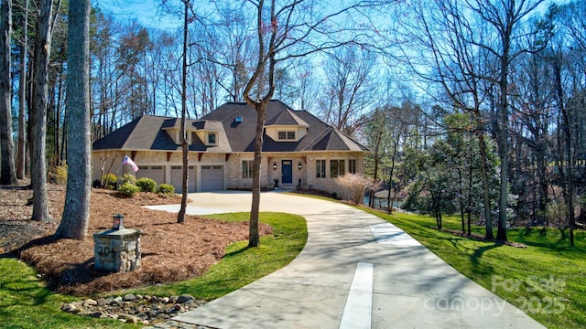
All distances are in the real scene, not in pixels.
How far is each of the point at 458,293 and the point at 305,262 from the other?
2769mm

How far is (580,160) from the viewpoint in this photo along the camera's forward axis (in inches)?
945

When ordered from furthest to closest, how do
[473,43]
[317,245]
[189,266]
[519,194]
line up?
[519,194]
[473,43]
[317,245]
[189,266]

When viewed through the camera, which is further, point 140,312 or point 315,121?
point 315,121

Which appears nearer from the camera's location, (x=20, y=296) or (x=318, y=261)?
(x=20, y=296)

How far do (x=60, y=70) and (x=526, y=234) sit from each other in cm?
2768

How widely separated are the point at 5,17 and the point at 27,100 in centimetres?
1511

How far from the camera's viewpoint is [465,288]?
5.69m

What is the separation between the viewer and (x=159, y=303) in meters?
5.11

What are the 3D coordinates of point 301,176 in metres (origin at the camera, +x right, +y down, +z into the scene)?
(0.62, 0.88, 26.19)

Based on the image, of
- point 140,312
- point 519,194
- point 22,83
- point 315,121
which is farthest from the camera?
point 315,121

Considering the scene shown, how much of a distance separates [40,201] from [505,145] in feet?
45.4

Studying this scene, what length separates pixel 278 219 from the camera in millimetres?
12930

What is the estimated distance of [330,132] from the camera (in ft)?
86.3

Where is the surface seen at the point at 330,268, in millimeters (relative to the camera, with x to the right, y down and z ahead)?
(689, 1884, 6691)

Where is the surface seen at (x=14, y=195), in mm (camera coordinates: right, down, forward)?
(-8760, 964, 11594)

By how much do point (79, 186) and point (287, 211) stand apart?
29.2 ft

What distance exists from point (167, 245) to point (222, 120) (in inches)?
828

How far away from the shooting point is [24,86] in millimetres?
15594

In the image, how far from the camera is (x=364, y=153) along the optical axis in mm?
25406

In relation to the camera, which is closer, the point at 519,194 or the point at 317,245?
the point at 317,245

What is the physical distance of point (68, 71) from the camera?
7.39 metres

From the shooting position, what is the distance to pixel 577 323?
4738 mm
